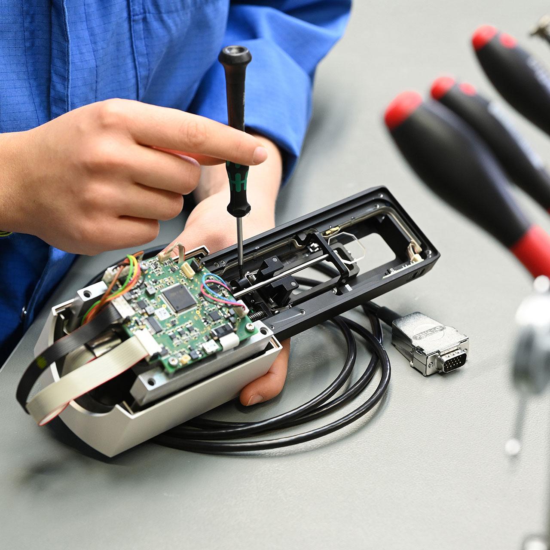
| line length the colored wire bundle near (121, 289) to the black cable near (304, 413) | 12 centimeters. |
| object length the metal connector shell | 5 centimeters. |
| width across the metal connector shell | 3 centimeters. |
| farther from viewpoint the ribbon cable near (90, 376) vs the metal connector shell | The metal connector shell. |
